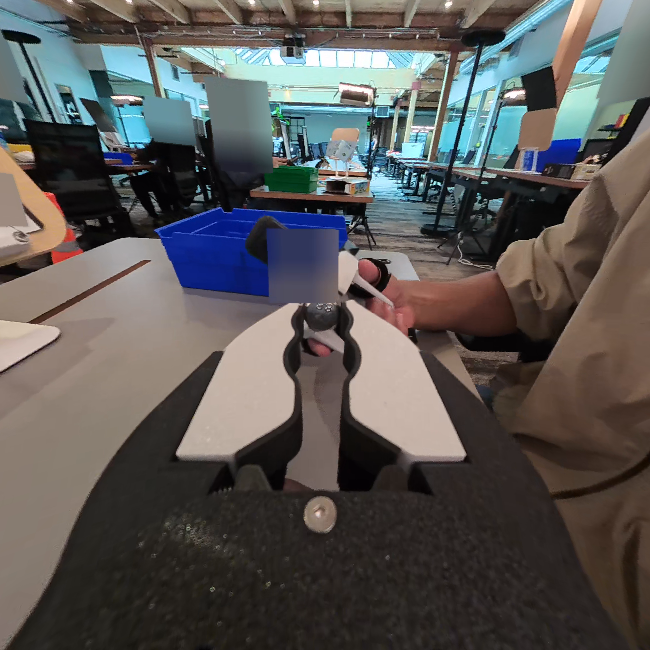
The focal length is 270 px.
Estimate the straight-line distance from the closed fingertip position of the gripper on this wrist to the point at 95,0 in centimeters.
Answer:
781.7

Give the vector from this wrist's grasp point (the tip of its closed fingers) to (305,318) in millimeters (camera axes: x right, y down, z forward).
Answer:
(-8, 6, -7)

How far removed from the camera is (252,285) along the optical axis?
1.530ft

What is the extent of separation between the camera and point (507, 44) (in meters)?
4.673

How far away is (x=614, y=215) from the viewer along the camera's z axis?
0.303m

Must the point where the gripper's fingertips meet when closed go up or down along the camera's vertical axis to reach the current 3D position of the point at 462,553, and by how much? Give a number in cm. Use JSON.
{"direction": "down", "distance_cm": 4.7}

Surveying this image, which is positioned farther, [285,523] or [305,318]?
[305,318]

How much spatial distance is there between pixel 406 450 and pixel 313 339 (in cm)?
17.4

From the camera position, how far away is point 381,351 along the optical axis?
0.094m

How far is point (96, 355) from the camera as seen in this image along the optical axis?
33.2 cm

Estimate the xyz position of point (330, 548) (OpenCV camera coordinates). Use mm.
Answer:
(1, 37, 45)

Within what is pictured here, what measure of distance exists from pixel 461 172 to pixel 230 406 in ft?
12.250

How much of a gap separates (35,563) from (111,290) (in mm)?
419

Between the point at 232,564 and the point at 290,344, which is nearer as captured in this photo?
the point at 232,564

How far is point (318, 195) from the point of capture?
63.50 inches

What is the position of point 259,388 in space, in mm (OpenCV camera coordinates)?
(-19, 19, 80)

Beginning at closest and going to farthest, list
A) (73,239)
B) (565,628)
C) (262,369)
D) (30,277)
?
(565,628)
(262,369)
(30,277)
(73,239)

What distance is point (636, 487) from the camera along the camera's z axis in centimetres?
25.1

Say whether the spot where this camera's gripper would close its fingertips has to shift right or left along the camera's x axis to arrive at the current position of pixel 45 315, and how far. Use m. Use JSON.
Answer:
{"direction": "left", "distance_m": 0.413}

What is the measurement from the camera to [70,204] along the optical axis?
86.65 inches

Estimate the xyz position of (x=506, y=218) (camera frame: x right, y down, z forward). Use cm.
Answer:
(176.9, -103.9, 265.2)

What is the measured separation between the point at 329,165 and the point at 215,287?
2713 millimetres

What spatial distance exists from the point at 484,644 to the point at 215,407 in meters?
0.066

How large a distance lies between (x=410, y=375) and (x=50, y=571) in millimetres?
249

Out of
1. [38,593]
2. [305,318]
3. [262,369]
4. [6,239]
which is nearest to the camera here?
[262,369]

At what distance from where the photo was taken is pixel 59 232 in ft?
1.112

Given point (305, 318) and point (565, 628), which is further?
point (305, 318)
